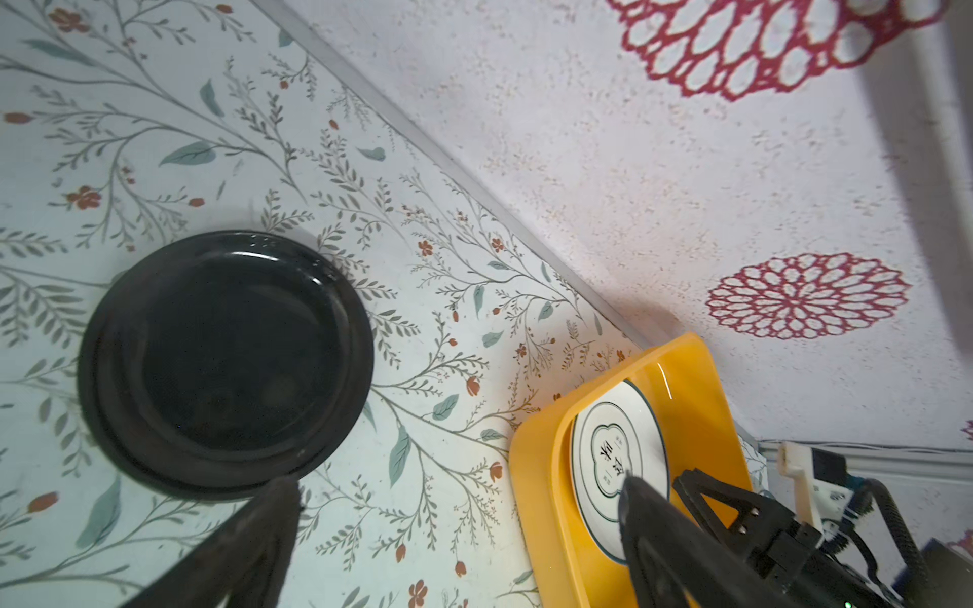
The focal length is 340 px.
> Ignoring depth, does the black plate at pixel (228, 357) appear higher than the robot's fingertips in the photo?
Yes.
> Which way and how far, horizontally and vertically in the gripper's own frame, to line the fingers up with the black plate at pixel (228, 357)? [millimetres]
The gripper should go 137 mm left and 34 mm down.
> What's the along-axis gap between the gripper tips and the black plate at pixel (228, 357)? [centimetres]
About 11.1 cm.
